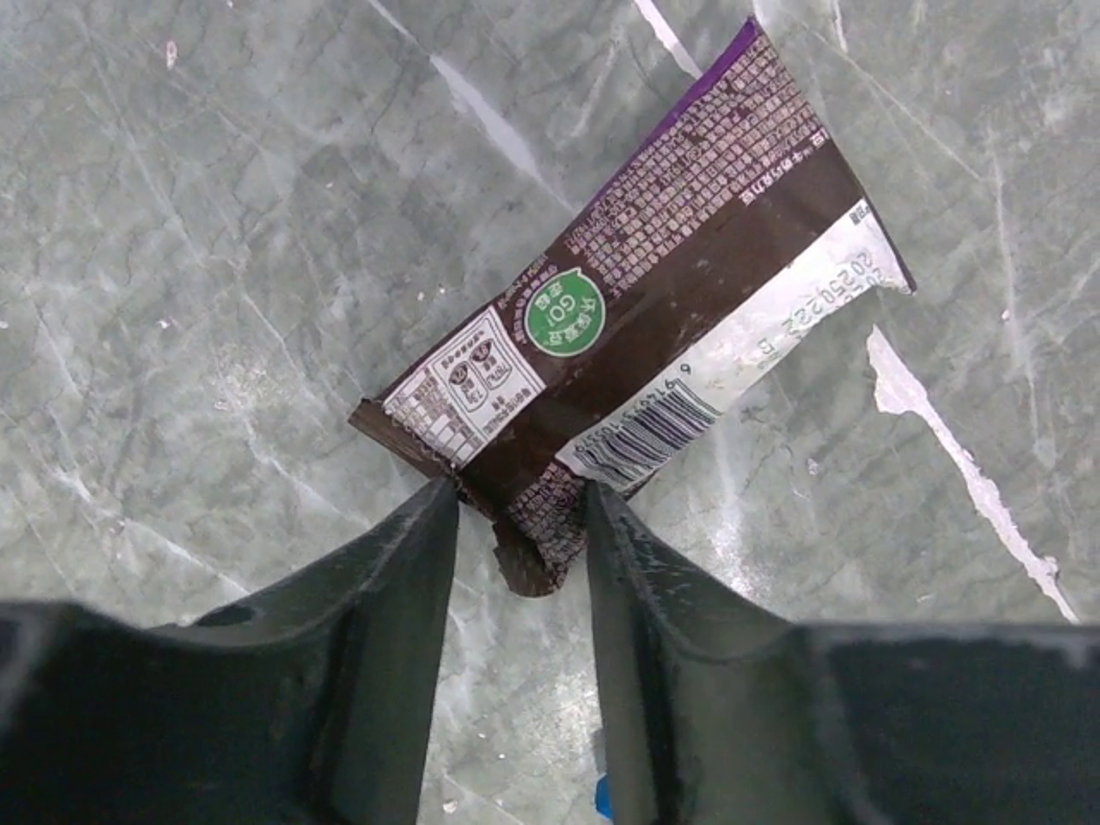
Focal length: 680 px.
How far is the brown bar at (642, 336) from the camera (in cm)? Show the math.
Real size ≈ 10.0 cm
Endpoints: (470, 504), (836, 149)
Size in pixels = √((836 - 470)² + (504 - 149)²) = 510 px
Depth = focal length × real size / size in pixels = 680 × 10.0 / 510 = 13.3 cm
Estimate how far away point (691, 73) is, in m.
0.14
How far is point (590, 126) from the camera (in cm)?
14.3
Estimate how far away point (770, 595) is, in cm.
16.3
